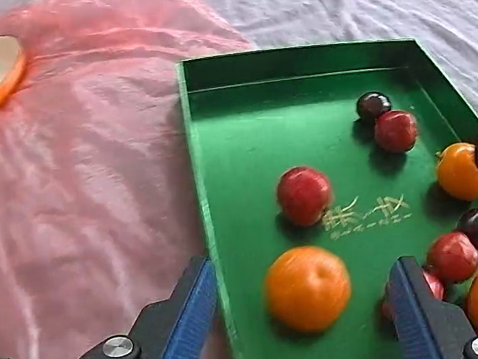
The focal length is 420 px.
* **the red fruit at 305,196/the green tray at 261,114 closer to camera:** the red fruit
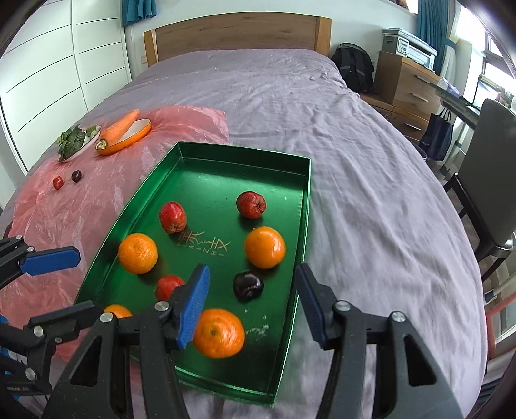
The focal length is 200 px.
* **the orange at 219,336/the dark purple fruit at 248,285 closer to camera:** the orange
